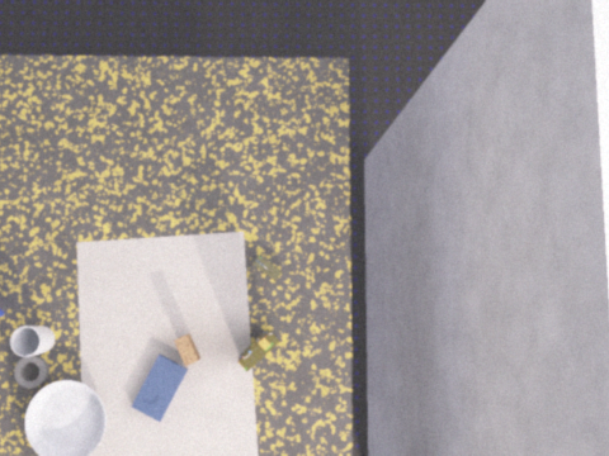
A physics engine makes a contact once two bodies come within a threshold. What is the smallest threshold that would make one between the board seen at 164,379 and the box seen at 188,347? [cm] 0.8
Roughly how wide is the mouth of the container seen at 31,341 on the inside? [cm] 4.6
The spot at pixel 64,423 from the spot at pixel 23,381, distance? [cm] 10.0
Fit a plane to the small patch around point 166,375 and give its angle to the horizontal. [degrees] 0
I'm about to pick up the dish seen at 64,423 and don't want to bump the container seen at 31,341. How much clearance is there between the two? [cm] 5.4
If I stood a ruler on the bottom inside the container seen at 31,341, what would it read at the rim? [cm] 7.8
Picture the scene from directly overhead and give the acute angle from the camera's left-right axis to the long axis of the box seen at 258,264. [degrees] 35
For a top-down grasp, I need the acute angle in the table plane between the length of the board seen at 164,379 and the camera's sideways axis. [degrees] 63
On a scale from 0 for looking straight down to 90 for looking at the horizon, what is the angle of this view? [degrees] 9
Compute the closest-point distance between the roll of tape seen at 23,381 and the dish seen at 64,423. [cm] 1.5
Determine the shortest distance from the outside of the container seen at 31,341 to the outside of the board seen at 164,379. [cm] 17.1
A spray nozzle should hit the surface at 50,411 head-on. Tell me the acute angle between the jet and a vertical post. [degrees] 1
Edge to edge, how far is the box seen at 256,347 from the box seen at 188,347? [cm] 6.6
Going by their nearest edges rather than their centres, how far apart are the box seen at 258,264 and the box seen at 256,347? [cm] 8.4
